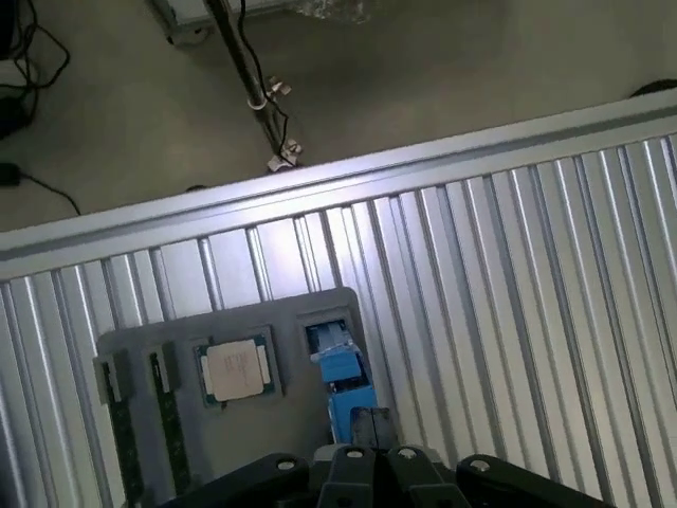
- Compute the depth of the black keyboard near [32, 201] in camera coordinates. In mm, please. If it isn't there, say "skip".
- skip
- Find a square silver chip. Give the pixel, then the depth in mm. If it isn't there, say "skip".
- [237, 372], 307 millimeters
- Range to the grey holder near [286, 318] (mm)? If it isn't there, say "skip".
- 326 millimeters
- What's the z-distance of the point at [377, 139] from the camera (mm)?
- 1193 millimeters
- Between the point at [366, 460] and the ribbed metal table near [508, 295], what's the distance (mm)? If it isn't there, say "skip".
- 273 millimeters
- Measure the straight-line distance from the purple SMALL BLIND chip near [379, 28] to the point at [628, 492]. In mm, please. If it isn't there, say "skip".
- skip
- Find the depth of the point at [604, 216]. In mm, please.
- 348 millimeters
